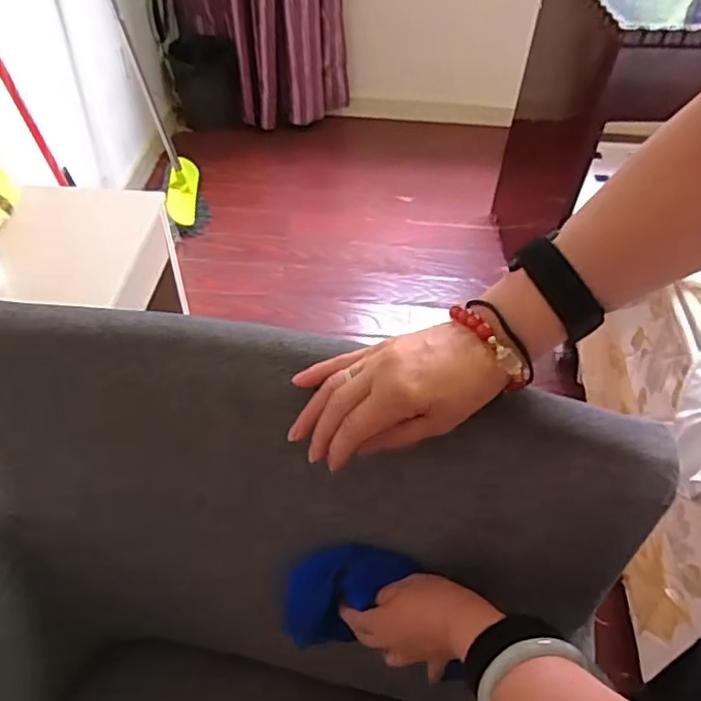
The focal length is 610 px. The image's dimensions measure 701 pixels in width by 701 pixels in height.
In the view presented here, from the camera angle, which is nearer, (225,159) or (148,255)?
(148,255)

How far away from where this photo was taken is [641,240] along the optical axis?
14.20 inches

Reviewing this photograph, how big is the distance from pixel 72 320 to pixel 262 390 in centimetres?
15.5

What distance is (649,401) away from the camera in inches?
43.09

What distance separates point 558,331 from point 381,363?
0.111m

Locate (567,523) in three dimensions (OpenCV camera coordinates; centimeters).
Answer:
(15.3, 12.3, 41.5)

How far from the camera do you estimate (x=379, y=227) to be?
222.9cm

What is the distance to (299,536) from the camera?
511 mm

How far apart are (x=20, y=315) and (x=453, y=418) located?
330mm

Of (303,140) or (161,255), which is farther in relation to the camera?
(303,140)

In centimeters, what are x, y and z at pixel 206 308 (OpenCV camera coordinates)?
(-44.1, -11.4, 190.0)

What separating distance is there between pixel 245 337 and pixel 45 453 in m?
0.206

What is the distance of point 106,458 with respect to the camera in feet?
1.628

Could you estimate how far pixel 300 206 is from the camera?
2.279 m

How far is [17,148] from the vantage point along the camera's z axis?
1.403 m

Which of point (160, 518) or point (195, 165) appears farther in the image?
point (195, 165)

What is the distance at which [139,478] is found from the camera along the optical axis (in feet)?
1.665

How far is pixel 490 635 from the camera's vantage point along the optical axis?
368mm

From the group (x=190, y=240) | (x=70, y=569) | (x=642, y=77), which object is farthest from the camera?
(x=190, y=240)

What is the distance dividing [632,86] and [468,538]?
4.581 ft

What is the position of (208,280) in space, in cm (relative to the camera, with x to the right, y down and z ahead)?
(-44.7, -20.4, 196.8)

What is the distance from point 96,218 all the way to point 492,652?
127.2cm

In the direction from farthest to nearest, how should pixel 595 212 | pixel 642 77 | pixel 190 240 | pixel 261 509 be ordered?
pixel 190 240 → pixel 642 77 → pixel 261 509 → pixel 595 212
